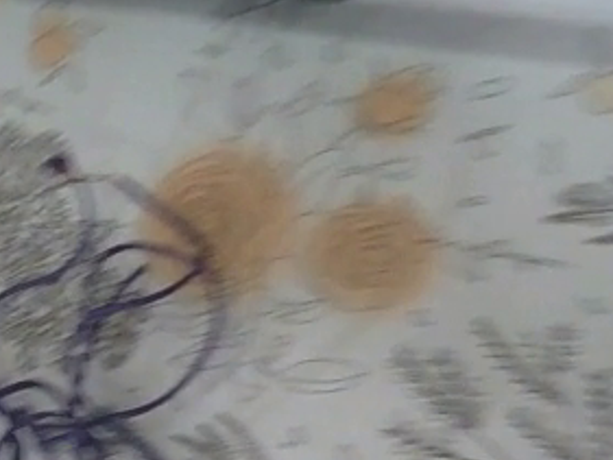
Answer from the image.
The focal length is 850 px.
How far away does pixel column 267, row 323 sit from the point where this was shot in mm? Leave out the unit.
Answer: 214
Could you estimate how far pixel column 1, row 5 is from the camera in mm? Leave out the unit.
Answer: 260
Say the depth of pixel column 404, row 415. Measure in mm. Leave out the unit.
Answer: 199
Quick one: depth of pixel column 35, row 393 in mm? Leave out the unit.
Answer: 226
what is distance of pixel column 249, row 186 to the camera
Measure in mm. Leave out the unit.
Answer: 224
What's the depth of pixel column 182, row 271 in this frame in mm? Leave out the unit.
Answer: 223
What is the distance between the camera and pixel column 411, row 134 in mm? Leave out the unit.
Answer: 216
